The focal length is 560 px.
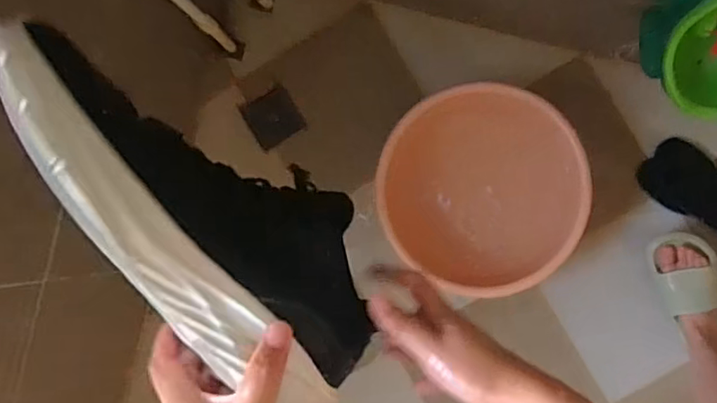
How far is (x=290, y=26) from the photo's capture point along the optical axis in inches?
43.85

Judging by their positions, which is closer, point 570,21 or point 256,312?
point 256,312

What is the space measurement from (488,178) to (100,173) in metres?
0.728

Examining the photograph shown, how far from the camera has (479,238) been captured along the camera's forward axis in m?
0.977

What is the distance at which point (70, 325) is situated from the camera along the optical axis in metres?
1.010

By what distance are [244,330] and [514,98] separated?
0.687 meters

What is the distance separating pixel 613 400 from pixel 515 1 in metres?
0.744

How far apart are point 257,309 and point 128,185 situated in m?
0.096

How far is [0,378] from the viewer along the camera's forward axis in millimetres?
901

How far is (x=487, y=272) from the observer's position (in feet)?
3.225

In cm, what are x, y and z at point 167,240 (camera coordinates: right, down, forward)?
(-9.9, 2.2, 33.0)

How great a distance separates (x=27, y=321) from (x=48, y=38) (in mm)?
690

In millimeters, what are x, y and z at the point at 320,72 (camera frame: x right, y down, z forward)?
(-59, -239, 1098)

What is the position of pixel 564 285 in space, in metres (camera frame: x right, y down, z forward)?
(0.397, 0.162, 1.014)

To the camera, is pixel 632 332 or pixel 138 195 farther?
pixel 632 332

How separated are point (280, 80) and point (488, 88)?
0.411 metres

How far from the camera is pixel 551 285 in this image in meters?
1.022

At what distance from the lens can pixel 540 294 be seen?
100.7cm

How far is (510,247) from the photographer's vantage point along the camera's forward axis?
3.188ft

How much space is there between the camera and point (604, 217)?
0.988m

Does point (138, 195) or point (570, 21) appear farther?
point (570, 21)
